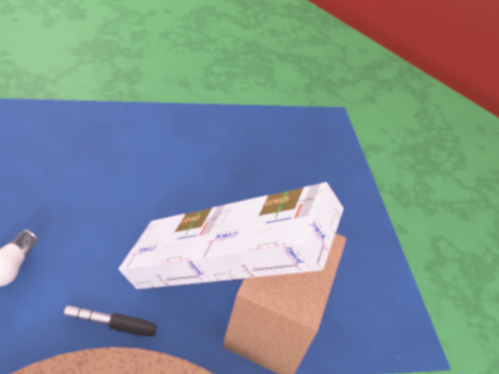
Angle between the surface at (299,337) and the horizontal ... 90°
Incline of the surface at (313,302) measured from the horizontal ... 0°
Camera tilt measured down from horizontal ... 48°
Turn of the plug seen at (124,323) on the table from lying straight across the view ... 8°
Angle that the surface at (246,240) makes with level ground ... 44°
